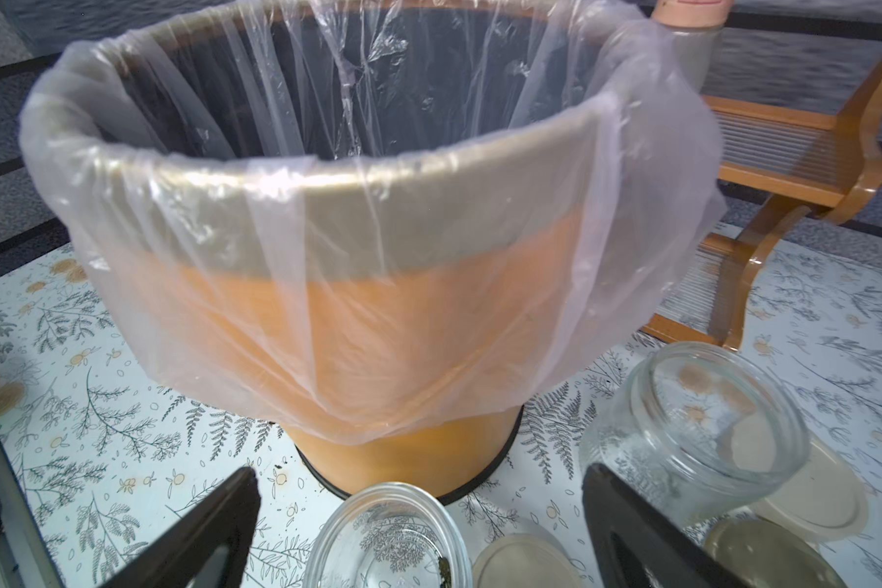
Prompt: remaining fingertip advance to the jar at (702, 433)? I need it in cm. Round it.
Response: roughly 7 centimeters

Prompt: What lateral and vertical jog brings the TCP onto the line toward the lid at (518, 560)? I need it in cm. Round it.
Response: right 7 centimeters, down 17 centimeters

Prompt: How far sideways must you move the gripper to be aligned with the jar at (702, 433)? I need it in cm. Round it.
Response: right 16 centimeters

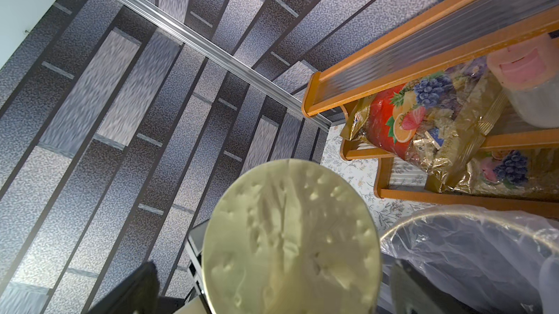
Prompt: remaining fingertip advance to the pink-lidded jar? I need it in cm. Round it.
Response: roughly 18 centimeters

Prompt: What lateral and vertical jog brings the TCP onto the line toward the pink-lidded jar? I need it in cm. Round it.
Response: right 26 centimeters, up 5 centimeters

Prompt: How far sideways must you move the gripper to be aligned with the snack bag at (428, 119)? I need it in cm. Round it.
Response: right 24 centimeters

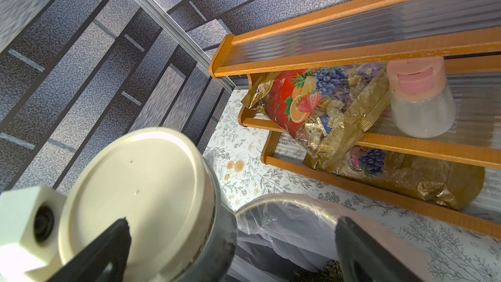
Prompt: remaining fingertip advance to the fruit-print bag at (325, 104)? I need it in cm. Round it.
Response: roughly 25 centimeters

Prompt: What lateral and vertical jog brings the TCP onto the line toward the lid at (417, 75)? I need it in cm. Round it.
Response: right 20 centimeters, up 2 centimeters

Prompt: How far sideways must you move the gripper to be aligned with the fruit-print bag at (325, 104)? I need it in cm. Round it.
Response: right 16 centimeters

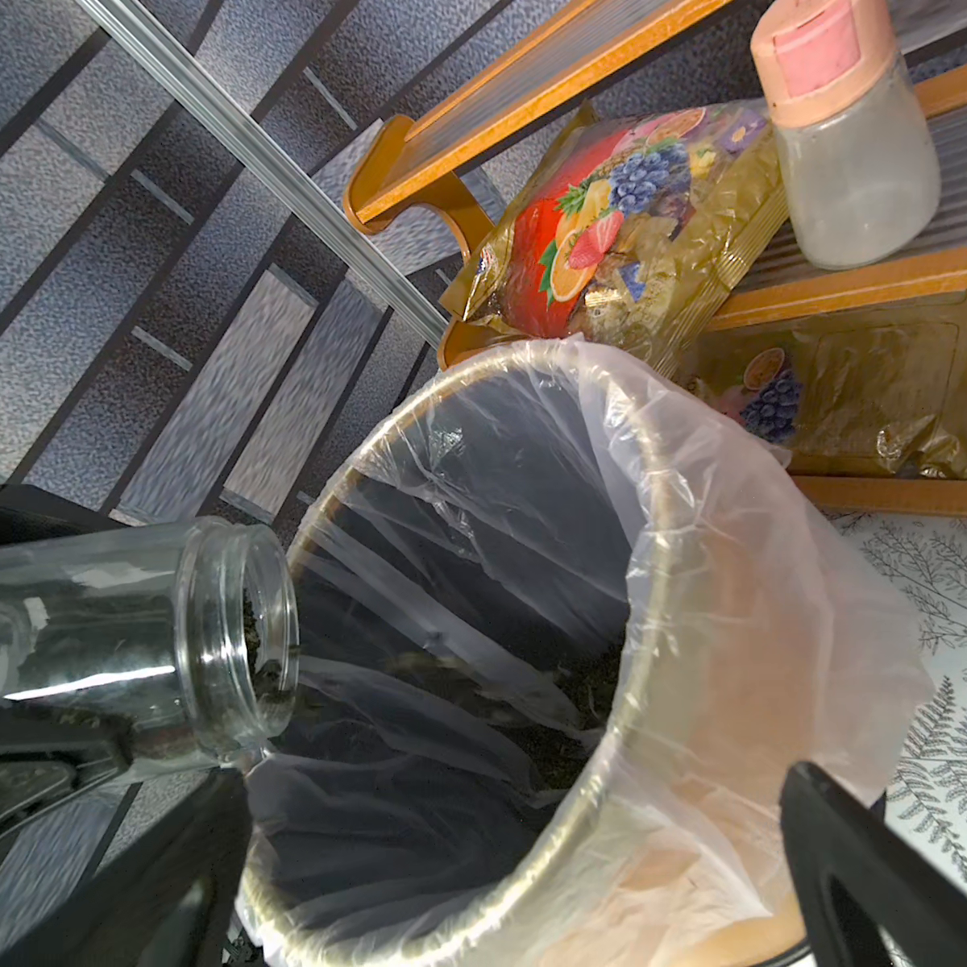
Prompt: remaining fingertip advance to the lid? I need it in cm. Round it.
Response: roughly 21 centimeters

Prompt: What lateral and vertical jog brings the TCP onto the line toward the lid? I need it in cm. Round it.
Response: right 12 centimeters, up 14 centimeters

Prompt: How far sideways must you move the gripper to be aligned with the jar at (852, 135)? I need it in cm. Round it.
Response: right 15 centimeters

